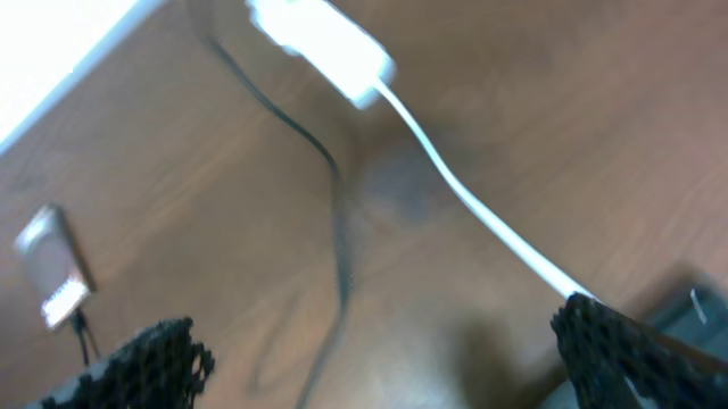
Q: The surface at column 26, row 328 vs the surface at column 438, row 317: how much deeper into the scene is the first? Answer in a sentence.
A: Relative to the surface at column 438, row 317, the surface at column 26, row 328 is further back by 14.5 cm.
Q: Can you tell how far the surface at column 697, row 172 is from the camera? Answer in a sentence.
A: The camera depth at the surface at column 697, row 172 is 29.6 cm.
Q: What is the depth value of the surface at column 88, row 86? Answer in a sentence.
A: In camera coordinates, the surface at column 88, row 86 has a depth of 55.7 cm.
Q: Distance of the surface at column 146, row 352 from the lens? Answer in a sentence.
A: From where the picture was taken, the surface at column 146, row 352 is about 8.0 cm away.
